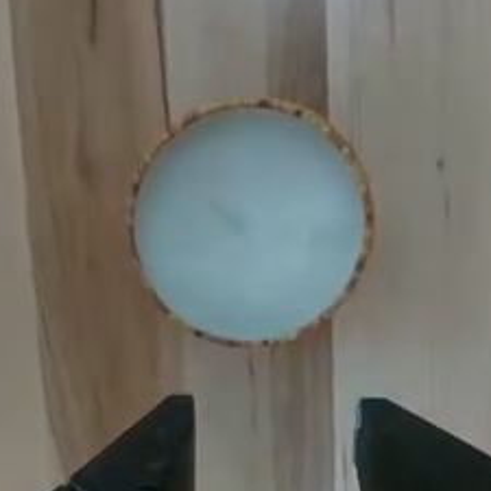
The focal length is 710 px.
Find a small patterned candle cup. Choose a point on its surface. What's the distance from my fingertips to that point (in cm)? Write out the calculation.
Where the fingertips would meet: at (279, 443), depth ≈ 11.0 cm
Small patterned candle cup: at (254, 225), depth ≈ 17.1 cm
Ahead = object depth - fingertip depth = 17.1 - 11.0 = 6.1 cm
Right of the fingertips ≈ 0.0 cm
Down from the fingertips ≈ -4.2 cm
Straight-line distance = √(ahead² + right² + down²) = √(6.1² + 0.0² + (-4.2)²) = 7.4 cm
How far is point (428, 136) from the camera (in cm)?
19.7
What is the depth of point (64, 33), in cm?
20.0
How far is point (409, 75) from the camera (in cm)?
19.4
